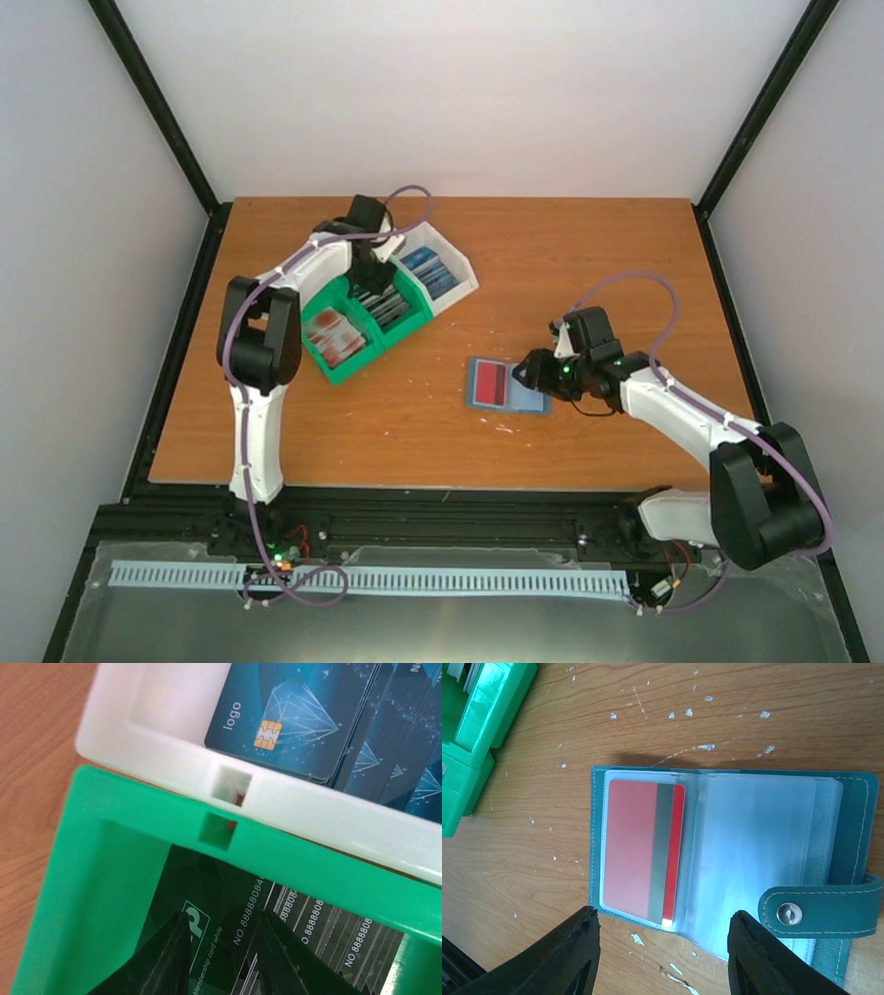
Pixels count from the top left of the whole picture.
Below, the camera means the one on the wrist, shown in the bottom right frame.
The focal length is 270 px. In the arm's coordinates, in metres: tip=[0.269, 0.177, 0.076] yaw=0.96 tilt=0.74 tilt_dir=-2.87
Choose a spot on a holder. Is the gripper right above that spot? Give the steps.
Holder: at (753, 830)
Where the gripper would land: (725, 888)
Error right in the image: about 0.015 m
Error up in the image: about 0.030 m
Image right, in the arm's axes = (cos(yaw), sin(yaw)) = (cos(0.96), sin(0.96)) = (0.574, 0.819)
Image up, in the arm's axes = (-sin(yaw), cos(yaw)) = (-0.819, 0.574)
Move = error right * image right + error up * image up = 0.015 * (0.574, 0.819) + 0.030 * (-0.819, 0.574) = (-0.016, 0.030) m
New position = tip + move = (0.269, 0.177) + (-0.016, 0.030) = (0.253, 0.207) m
Distance to move = sqrt((-0.016)^2 + 0.030^2) = 0.034 m
Lined up (within 0.02 m)? 0.034 >= 0.02, so no
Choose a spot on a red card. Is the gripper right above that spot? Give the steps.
Red card: at (639, 850)
Where the gripper would land: (725, 888)
Error right in the image: about -0.055 m
Error up in the image: about 0.016 m
Image right, in the arm's axes = (cos(yaw), sin(yaw)) = (cos(0.96), sin(0.96)) = (0.574, 0.819)
Image up, in the arm's axes = (-sin(yaw), cos(yaw)) = (-0.819, 0.574)
Move = error right * image right + error up * image up = -0.055 * (0.574, 0.819) + 0.016 * (-0.819, 0.574) = (-0.045, -0.036) m
New position = tip + move = (0.269, 0.177) + (-0.045, -0.036) = (0.224, 0.141) m
Distance to move = sqrt((-0.045)^2 + (-0.036)^2) = 0.058 m
Lined up (within 0.02 m)? 0.058 >= 0.02, so no
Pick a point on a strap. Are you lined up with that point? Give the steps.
Strap: at (818, 907)
Where the gripper would land: (725, 888)
Error right in the image: about 0.042 m
Error up in the image: about 0.000 m
Image right, in the arm's axes = (cos(yaw), sin(yaw)) = (cos(0.96), sin(0.96)) = (0.574, 0.819)
Image up, in the arm's axes = (-sin(yaw), cos(yaw)) = (-0.819, 0.574)
Move = error right * image right + error up * image up = 0.042 * (0.574, 0.819) + 0.000 * (-0.819, 0.574) = (0.024, 0.034) m
New position = tip + move = (0.269, 0.177) + (0.024, 0.034) = (0.293, 0.211) m
Distance to move = sqrt(0.024^2 + 0.034^2) = 0.042 m
Lined up (within 0.02 m)? 0.042 >= 0.02, so no
